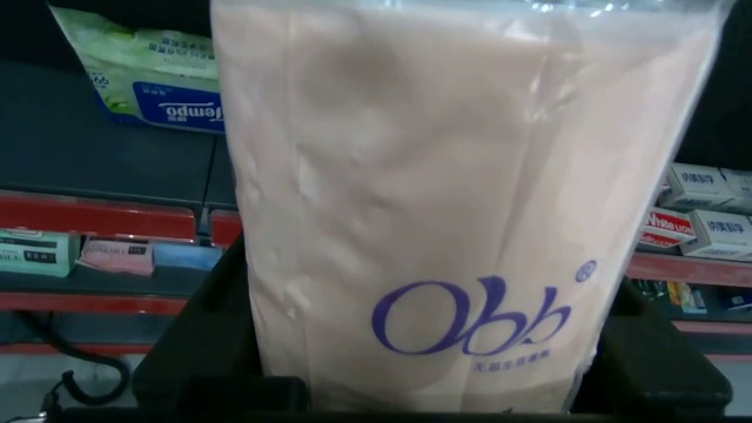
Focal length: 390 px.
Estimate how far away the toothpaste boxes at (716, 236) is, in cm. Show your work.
Actual span ≈ 6.7 cm
Edge pixels: (714, 259), (719, 213)
Apparent span = √((719 − 714)² + (259 − 213)²) = 46 px
Depth = focal length × actual span / apparent span = 390 × 6.7 / 46 = 56.8 cm
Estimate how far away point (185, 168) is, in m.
0.385
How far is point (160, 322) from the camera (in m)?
1.010
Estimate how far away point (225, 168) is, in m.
0.396
